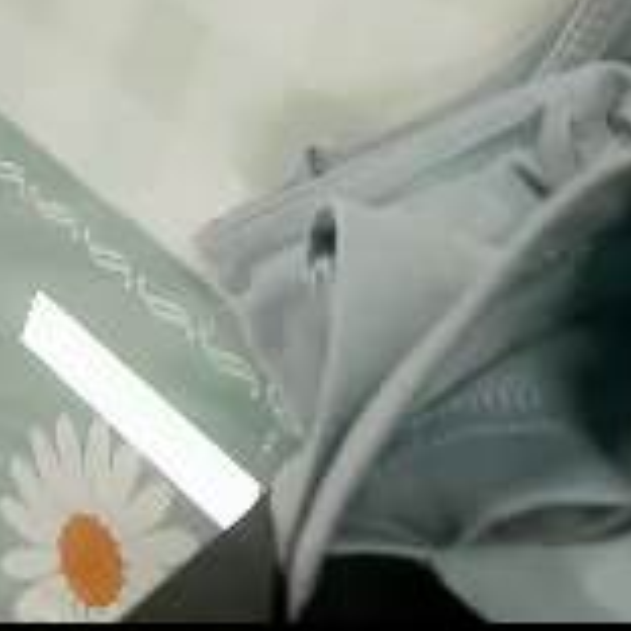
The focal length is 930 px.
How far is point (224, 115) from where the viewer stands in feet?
1.04

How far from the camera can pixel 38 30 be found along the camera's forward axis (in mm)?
364

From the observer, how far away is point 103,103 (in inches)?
13.72

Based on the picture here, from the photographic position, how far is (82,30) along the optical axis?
1.150ft

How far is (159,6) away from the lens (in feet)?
1.08
